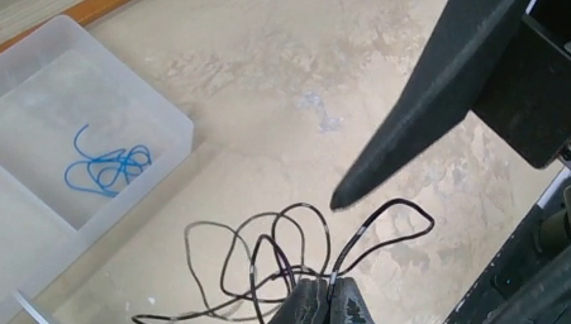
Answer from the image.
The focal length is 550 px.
Prompt: I'm checking: point (90, 136) further than 26 cm from the camera?
Response: yes

Prompt: Point (304, 166) is how far from the camera? Tell me briefly.
Response: From the lens, point (304, 166) is about 61.0 cm away.

Prompt: At what distance from the camera does point (531, 103) appear? Tell me briefly.
Response: In camera coordinates, point (531, 103) has a depth of 19.5 cm.

